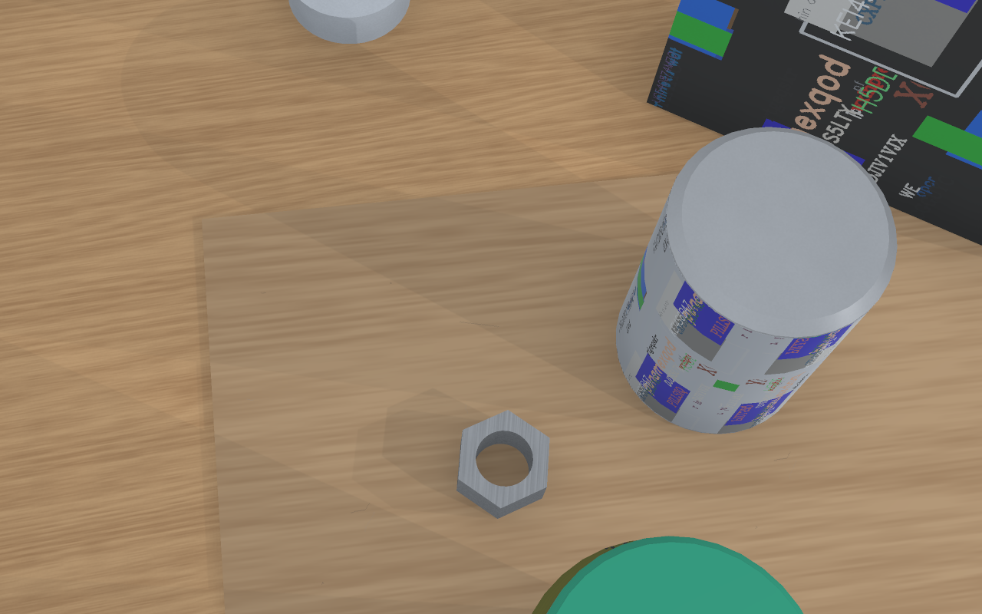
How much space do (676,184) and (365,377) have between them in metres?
0.150

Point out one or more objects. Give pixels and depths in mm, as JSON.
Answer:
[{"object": "can", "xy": [752, 277], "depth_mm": 383}]

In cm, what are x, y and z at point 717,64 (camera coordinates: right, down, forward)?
(8.9, -9.5, 49.1)

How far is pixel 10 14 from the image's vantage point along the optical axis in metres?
0.533

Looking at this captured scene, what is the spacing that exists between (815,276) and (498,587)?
0.162 m

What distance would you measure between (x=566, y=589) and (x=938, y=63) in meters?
0.244

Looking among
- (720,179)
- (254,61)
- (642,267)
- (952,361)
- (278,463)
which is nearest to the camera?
(720,179)

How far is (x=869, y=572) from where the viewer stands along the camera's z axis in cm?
46.2

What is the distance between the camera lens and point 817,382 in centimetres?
49.0

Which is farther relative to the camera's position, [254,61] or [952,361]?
[254,61]

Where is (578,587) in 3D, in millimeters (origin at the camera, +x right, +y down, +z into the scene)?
(22, 69, 307)

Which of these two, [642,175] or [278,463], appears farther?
[642,175]

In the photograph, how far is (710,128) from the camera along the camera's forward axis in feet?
1.737

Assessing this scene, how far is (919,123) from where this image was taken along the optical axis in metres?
0.468

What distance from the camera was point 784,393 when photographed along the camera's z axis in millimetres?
441

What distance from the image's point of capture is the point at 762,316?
379 millimetres

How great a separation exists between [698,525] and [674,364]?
0.071m

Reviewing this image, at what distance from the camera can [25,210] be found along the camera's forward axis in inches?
19.63
